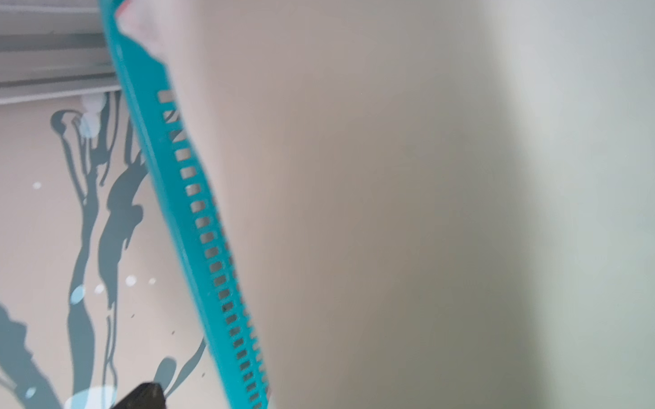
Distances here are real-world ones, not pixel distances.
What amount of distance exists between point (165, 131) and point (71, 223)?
4.50 inches

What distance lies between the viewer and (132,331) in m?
0.217

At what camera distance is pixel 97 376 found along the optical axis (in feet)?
0.662

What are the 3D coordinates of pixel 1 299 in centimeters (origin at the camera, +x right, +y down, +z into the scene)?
(-21.0, 5.7, 17.5)

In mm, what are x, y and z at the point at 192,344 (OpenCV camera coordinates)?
(-115, 111, 242)

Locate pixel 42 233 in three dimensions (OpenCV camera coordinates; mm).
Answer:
(-194, 18, 190)

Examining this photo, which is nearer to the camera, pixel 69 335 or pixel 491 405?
pixel 491 405

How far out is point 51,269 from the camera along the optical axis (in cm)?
19.1

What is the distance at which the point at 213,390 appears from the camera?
25.0cm

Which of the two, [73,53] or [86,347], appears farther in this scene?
[86,347]

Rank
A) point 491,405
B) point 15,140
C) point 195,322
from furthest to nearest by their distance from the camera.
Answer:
1. point 195,322
2. point 15,140
3. point 491,405

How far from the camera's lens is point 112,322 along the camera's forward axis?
210mm

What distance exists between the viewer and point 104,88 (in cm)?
19.8

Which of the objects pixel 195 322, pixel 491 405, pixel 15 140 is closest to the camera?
pixel 491 405

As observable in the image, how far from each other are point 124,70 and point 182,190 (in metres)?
0.061

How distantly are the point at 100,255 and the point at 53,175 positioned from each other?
2.35 inches

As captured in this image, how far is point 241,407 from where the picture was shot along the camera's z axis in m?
0.214

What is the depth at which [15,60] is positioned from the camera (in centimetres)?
15.6

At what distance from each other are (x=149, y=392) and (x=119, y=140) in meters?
0.200

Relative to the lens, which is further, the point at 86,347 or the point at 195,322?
the point at 195,322

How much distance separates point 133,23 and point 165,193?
0.250 ft

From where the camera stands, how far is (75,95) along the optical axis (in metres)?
0.207

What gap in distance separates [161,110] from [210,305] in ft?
0.374
